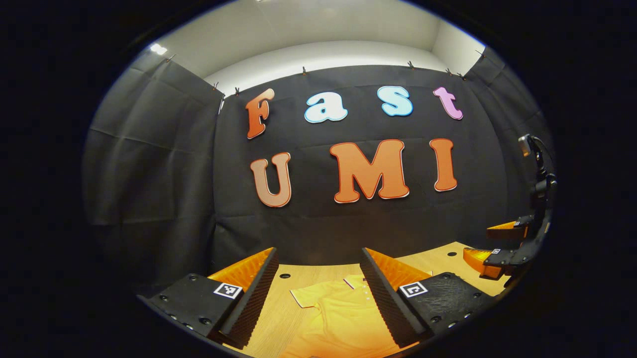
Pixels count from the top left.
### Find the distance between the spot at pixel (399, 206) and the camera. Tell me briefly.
Looking through the camera, the spot at pixel (399, 206) is about 0.716 m away.

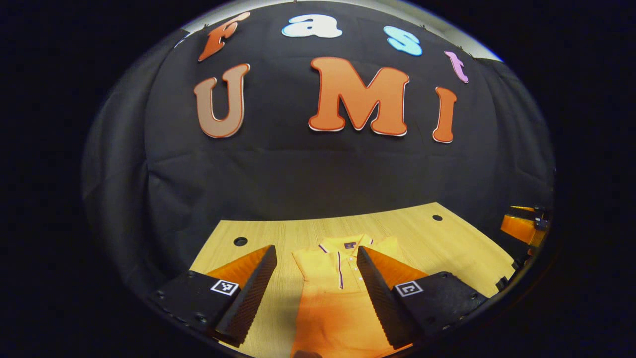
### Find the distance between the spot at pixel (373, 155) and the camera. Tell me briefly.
Looking through the camera, the spot at pixel (373, 155) is about 0.561 m away.

